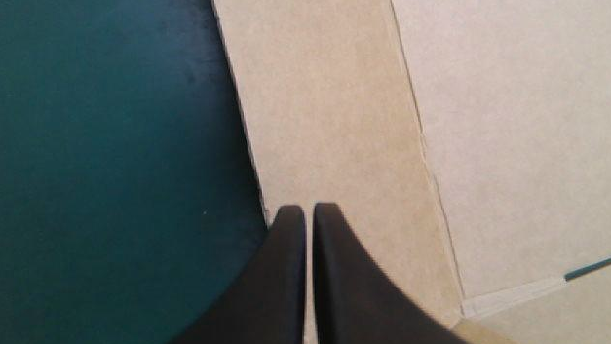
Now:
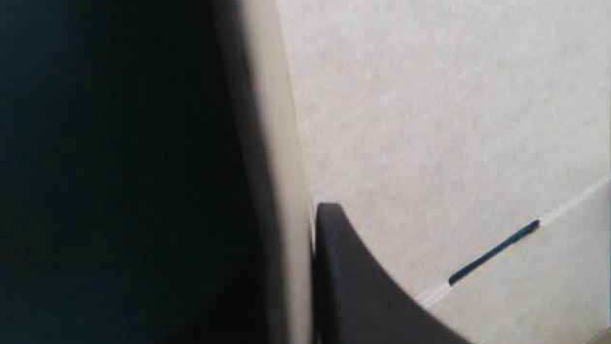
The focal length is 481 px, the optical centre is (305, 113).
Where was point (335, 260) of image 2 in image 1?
on the gripper
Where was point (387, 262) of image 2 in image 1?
[464, 239]
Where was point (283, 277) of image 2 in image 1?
on the gripper
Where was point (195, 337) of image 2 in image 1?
on the gripper
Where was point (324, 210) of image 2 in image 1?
on the gripper
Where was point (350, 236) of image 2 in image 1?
on the gripper
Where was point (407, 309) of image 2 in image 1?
on the gripper
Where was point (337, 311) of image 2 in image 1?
on the gripper
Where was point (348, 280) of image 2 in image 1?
on the gripper
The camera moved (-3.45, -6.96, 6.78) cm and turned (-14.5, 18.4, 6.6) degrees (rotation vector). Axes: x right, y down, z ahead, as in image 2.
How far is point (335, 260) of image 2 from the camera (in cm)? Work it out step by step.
Match in image 1: it moves with the camera, so can't triangulate
Depth ≈ 8.8 cm
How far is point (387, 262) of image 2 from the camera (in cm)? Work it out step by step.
Match in image 1: (464, 239)
Lens distortion: small
Corrected for the turn = (464, 239) rotated by (14.5, -18.4, -6.6) degrees = (307, 102)
Parallax in y = 102 − 262 = -160 px
Pixels from centre = 102 − 113 = -11 px
Depth = (focal length × move down − pixels from centre × move ahead) ÷ parallax = (481 × (-6.96) − (-11) × 6.78) ÷ (-160) = (-3347.76 − (-74.58)) ÷ (-160) = -3273.18 ÷ (-160) = 20.5 cm
